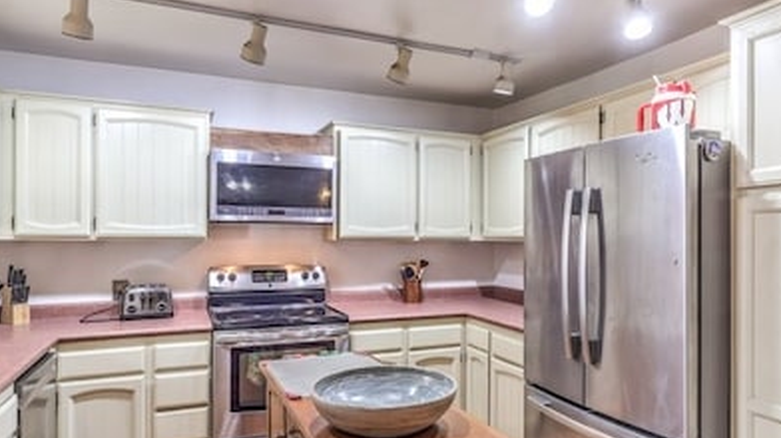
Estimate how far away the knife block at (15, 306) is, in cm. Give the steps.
Opposite edges: (18, 286), (18, 326)
Actual size ≈ 22.3 cm
Apparent size = 326 − 286 = 40 px
Focal length ≈ 510 px
Distance = focal length × actual size ÷ apparent size = 510 × 22.3 ÷ 40 = 284.3 cm
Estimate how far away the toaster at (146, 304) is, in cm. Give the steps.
Opposite edges: (118, 303), (173, 300)
Actual size ≈ 33.1 cm
Apparent size = √((173 − 118)² + (303 − 300)²) = 55 px
Distance = focal length × actual size ÷ apparent size = 510 × 33.1 ÷ 55 = 306.9 cm
